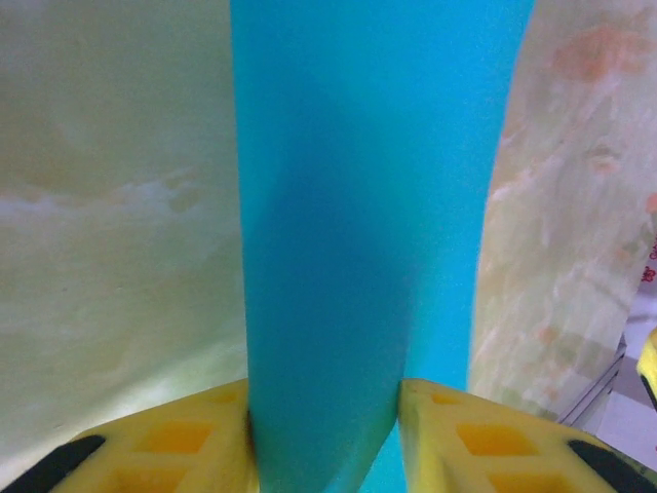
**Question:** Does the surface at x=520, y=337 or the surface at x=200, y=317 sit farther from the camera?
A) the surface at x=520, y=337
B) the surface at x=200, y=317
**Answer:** A)

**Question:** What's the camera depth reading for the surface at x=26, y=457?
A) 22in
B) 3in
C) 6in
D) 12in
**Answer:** B)

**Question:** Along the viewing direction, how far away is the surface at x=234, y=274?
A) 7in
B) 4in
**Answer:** B)

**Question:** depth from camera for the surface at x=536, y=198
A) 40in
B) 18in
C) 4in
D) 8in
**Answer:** D)

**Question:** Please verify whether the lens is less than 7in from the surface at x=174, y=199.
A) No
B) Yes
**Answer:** B)

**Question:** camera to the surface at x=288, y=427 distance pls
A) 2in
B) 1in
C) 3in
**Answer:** C)

